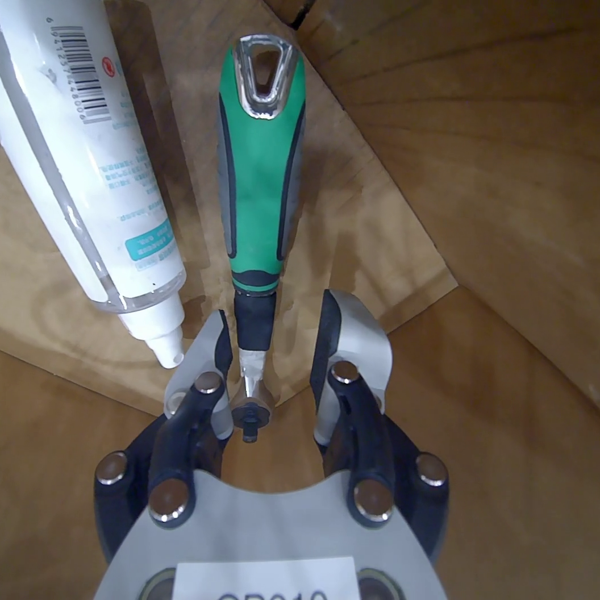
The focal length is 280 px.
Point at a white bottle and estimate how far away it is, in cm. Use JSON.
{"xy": [44, 67], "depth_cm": 6.1}
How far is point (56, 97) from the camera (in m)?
0.065
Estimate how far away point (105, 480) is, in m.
0.063
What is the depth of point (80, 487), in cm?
14.1
